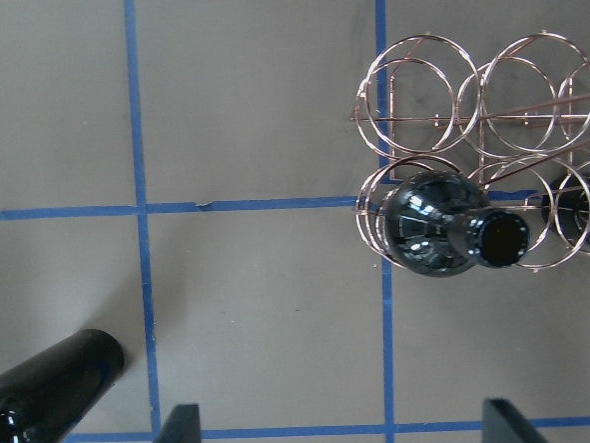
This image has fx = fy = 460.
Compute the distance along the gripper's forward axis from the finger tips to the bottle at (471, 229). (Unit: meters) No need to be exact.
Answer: About 0.06 meters, forward only.
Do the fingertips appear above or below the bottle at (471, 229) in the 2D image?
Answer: In the 2D image, the fingertips are below the bottle at (471, 229).
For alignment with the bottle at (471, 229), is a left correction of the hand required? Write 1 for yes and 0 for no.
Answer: 0
